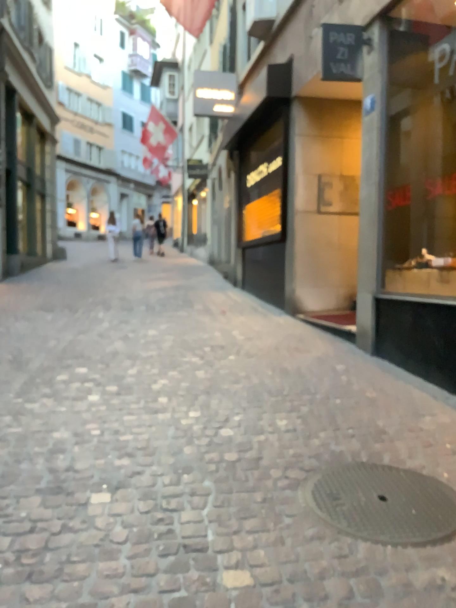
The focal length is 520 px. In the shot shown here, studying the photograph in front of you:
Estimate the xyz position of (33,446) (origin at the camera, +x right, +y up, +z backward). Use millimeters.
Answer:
(-1054, -811, -2803)

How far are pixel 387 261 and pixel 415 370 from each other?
1.15 meters

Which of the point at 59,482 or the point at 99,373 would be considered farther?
the point at 99,373

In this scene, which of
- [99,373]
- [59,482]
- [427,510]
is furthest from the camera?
[99,373]

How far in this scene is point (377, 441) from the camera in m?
2.90

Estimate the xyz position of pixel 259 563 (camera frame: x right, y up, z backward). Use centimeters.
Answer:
(11, -96, -185)

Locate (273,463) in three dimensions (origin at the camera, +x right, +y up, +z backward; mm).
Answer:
(236, -848, -2635)

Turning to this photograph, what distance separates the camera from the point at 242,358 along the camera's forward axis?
4.62 meters

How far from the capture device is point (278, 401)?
3533mm

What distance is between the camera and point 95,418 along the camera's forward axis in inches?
126

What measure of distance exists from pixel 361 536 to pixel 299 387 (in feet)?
6.09

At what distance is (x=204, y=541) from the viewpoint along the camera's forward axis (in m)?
1.98

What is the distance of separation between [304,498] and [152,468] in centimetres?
77

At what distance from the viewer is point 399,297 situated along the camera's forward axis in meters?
4.28

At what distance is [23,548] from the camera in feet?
6.28

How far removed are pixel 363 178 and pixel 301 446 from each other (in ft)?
9.72

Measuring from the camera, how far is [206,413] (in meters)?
3.30

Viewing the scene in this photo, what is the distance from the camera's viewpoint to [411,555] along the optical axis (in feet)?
6.24

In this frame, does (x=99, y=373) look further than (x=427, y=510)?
Yes

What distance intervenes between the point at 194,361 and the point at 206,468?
2.01m

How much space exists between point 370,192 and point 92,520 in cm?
378

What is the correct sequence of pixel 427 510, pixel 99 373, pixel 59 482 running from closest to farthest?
pixel 427 510 → pixel 59 482 → pixel 99 373
